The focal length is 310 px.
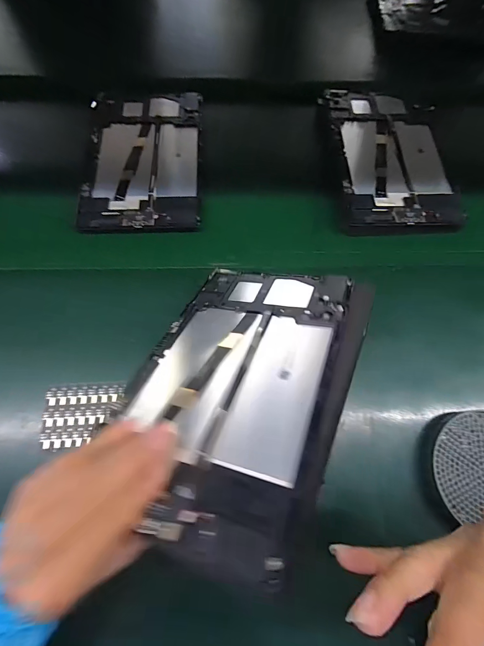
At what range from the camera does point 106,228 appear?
379mm

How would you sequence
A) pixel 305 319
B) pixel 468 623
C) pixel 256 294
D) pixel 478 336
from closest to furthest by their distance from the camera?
pixel 468 623, pixel 305 319, pixel 256 294, pixel 478 336

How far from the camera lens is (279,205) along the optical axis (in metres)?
0.42

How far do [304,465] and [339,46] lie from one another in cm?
117.5

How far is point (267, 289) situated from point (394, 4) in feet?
2.15

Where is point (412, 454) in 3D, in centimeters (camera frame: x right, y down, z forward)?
(16.9, 13.0, 31.3)

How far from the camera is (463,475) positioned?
0.999ft

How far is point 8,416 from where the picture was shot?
441 millimetres

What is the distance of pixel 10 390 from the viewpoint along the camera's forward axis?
17.37 inches

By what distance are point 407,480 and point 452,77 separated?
0.68 m

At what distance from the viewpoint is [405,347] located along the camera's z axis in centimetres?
34.8

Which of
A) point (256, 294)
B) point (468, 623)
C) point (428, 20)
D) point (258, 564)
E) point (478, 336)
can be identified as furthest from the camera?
point (428, 20)

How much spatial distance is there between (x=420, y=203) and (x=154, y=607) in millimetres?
511

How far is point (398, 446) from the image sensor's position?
1.035ft

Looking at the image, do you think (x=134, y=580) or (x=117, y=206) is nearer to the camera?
(x=134, y=580)

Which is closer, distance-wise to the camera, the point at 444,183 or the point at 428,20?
the point at 444,183

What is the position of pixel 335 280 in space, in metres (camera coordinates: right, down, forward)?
(0.088, -0.041, 0.298)

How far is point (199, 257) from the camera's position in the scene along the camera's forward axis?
15.59 inches

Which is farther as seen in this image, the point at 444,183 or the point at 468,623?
the point at 444,183

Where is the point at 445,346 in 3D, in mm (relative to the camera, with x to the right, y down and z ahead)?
(226, 26, 350)

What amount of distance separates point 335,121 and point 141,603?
59.7 cm

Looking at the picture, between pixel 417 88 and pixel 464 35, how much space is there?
99mm

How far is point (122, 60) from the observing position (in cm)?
74.2
